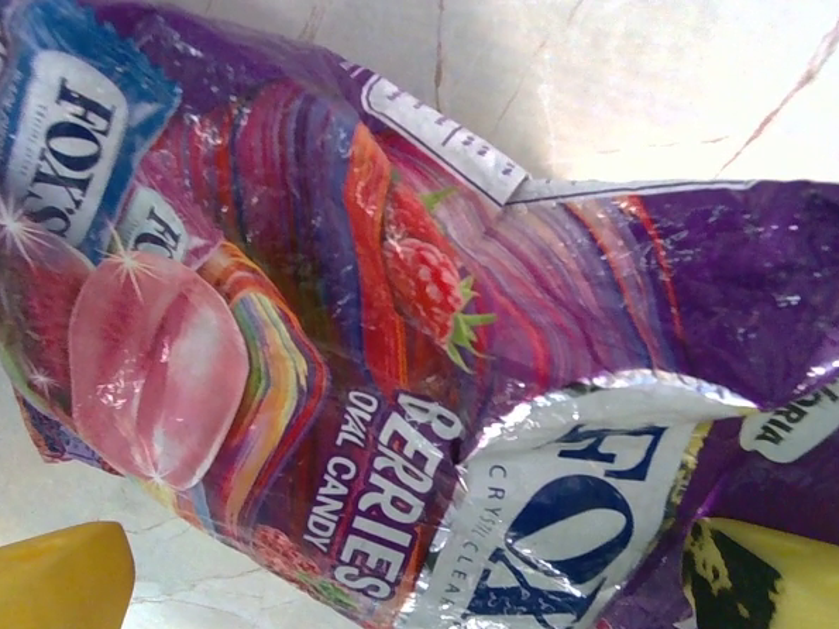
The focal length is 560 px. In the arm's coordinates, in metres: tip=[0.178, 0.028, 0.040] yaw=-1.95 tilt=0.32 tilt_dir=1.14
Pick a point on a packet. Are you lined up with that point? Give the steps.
Packet: pixel (429, 377)
Going straight down, the gripper lands at: (411, 536)
Offset right in the image ≈ 0.004 m
Offset up in the image ≈ 0.035 m
Image right, in the arm's axes = (cos(yaw), sin(yaw)) = (cos(-1.95), sin(-1.95)) = (-0.370, -0.929)
Image up, in the arm's axes = (-sin(yaw), cos(yaw)) = (0.929, -0.370)
Move = offset right × image right + offset up × image up = 0.004 × (-0.370, -0.929) + 0.035 × (0.929, -0.370) = (0.031, -0.017) m
New position = tip + move = (0.178, 0.028) + (0.031, -0.017) = (0.209, 0.011) m
Length of the move = √(0.031² + (-0.017)²) = 0.035 m
Lined up (within 0.02 m)? 0.035 ≥ 0.02, so no
